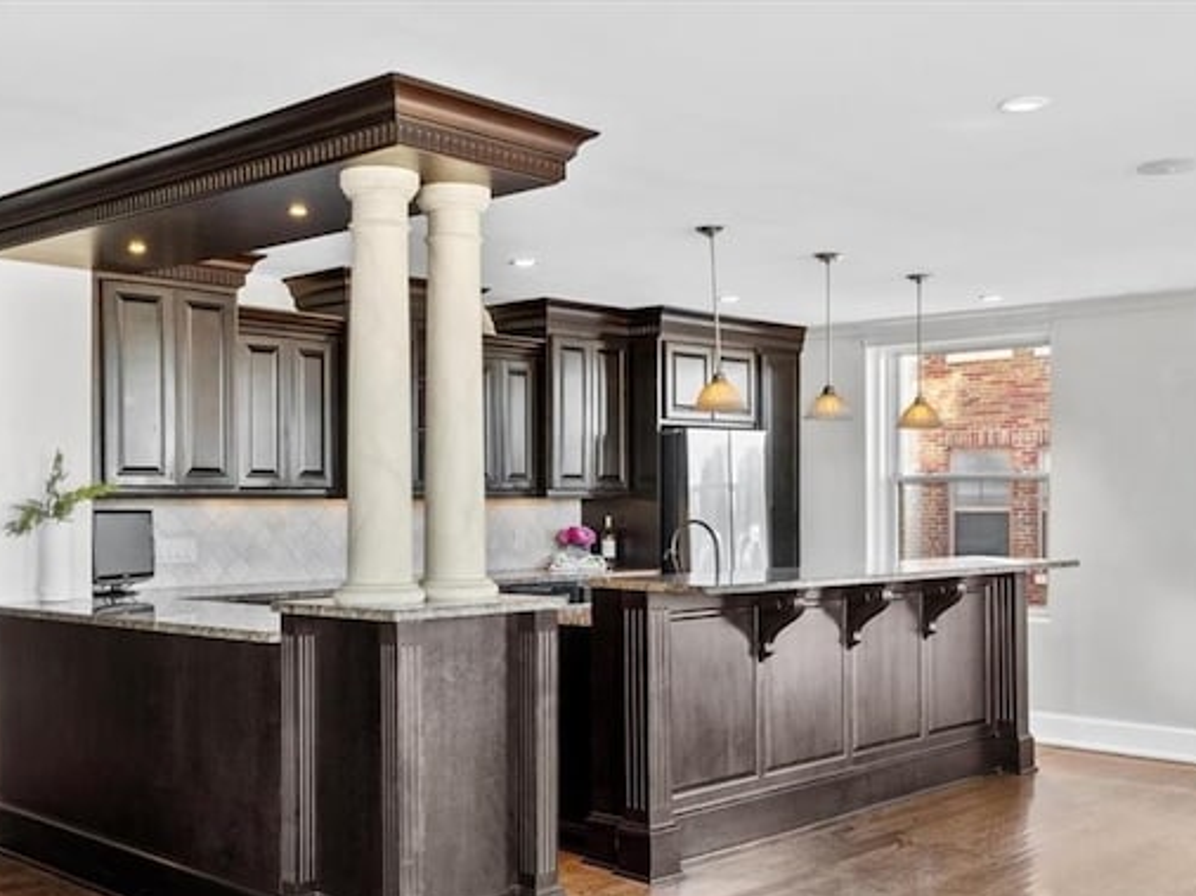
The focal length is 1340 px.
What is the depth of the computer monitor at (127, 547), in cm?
574.6
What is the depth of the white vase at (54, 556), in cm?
541.0
